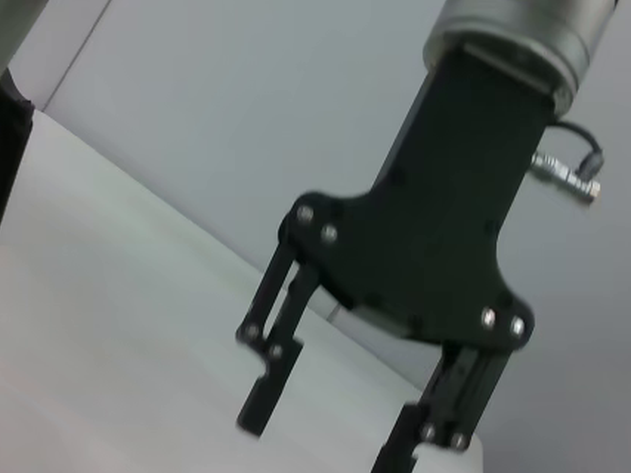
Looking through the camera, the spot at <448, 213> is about 29.5 centimeters away.
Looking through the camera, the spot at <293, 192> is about 93.7 centimeters away.
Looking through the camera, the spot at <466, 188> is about 29.6 centimeters away.
